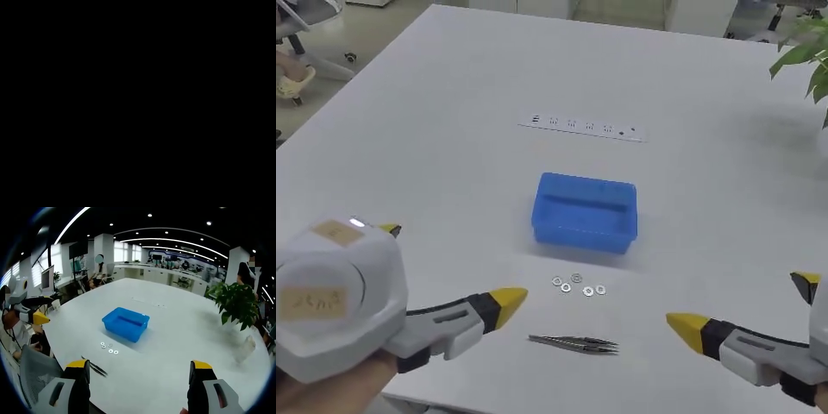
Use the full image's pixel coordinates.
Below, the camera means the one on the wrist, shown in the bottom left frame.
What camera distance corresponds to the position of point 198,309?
58.2 centimetres

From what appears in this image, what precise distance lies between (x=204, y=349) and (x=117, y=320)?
42.0 centimetres

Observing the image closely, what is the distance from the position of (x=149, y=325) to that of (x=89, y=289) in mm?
2274

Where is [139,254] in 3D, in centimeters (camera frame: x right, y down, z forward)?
(1.5, -471.0, 557.4)

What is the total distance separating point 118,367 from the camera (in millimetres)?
246

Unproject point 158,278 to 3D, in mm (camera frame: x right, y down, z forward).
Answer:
(596, -1172, 2492)

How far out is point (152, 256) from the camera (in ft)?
15.003

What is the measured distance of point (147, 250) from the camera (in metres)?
5.423

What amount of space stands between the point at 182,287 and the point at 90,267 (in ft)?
15.500

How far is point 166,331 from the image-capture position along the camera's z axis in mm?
385

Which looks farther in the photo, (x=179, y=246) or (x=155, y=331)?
(x=179, y=246)

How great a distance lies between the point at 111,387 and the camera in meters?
0.189

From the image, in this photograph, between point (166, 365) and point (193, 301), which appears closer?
point (166, 365)

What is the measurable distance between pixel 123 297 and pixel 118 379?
0.548 meters

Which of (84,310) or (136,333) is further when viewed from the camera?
(84,310)

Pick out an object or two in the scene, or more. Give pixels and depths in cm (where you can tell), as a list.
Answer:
- container (126, 324): 40.8 cm
- clear bottle (246, 346)
- potted plant (235, 304)

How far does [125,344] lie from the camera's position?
0.322m

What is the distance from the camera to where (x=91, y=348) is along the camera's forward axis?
0.958 feet
